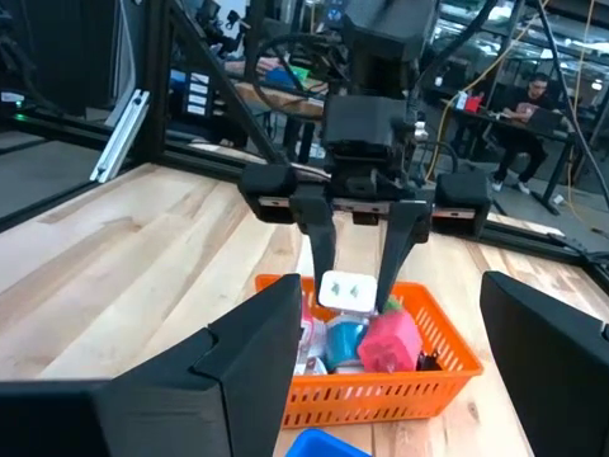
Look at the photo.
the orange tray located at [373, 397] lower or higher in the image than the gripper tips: lower
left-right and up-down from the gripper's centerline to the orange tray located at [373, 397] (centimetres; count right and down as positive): -0.3, +15.3
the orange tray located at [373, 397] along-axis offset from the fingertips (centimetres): 12.5
